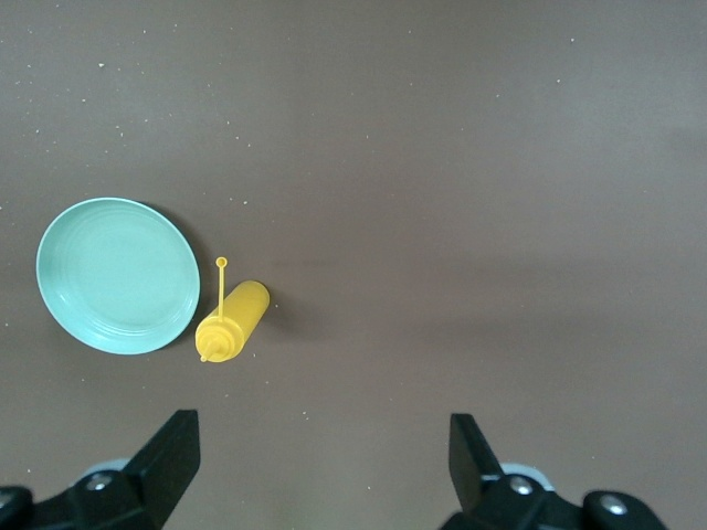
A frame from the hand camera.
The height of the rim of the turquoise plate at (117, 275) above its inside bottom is 1.9 centimetres.
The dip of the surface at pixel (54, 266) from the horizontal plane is 36 deg.
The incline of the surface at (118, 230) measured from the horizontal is 6 deg.
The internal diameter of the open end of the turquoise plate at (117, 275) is 18.6 centimetres.
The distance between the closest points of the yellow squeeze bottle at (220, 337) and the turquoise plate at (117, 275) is 3.0 centimetres.
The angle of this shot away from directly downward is 12 deg.
